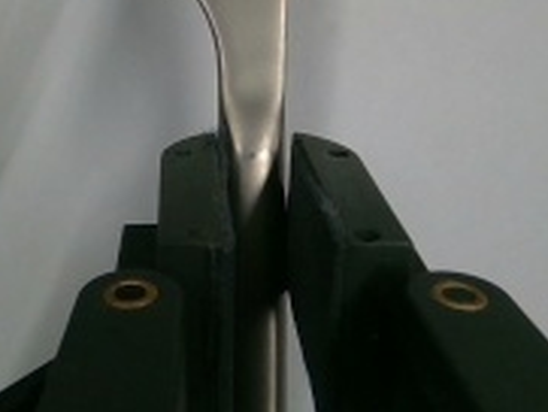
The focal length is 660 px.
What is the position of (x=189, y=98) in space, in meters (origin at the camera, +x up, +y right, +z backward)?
(0.024, -0.019, -0.147)

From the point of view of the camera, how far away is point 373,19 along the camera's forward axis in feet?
0.53

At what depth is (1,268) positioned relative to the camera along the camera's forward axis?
4.99 inches

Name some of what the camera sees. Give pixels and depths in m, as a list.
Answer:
- knife (243,13): 0.103 m

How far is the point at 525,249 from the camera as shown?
142 mm

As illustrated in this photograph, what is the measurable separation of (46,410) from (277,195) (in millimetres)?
52

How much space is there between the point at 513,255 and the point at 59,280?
9.2 centimetres

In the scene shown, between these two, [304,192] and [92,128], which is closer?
[304,192]

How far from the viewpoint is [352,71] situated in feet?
0.51

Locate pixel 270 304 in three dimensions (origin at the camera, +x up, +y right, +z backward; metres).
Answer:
(-0.014, -0.001, -0.095)

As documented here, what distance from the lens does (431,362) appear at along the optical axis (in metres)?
0.07

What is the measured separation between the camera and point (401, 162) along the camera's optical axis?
5.77 inches

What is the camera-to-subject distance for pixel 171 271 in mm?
76

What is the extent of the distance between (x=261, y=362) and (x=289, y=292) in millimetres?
10

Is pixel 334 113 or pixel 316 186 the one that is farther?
pixel 334 113

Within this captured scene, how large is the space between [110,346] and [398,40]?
0.12 metres

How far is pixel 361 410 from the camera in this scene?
8.0 centimetres

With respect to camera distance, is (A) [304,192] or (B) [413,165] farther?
(B) [413,165]
